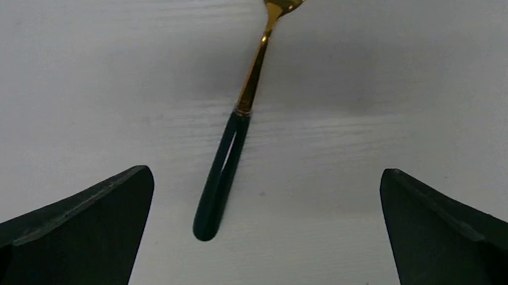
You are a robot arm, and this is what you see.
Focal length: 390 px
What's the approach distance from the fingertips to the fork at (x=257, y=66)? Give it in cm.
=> 6.6
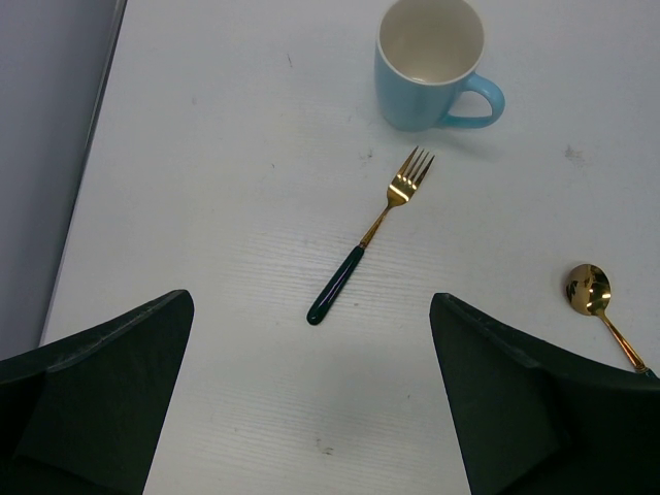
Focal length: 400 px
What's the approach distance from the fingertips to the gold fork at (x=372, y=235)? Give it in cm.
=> 17.0
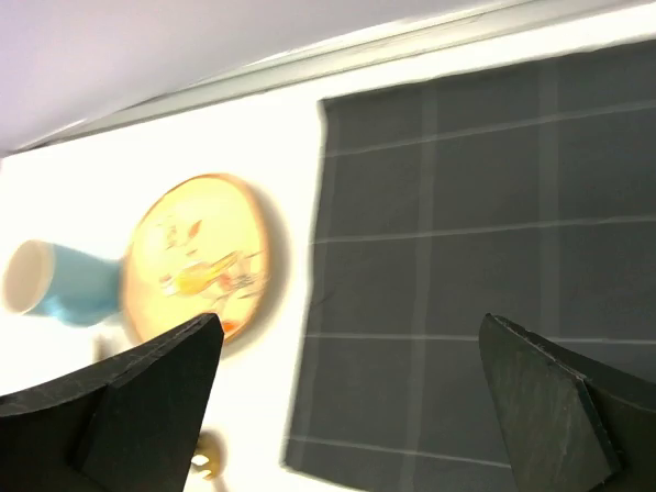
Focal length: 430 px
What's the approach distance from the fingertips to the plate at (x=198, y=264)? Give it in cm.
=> 21.7
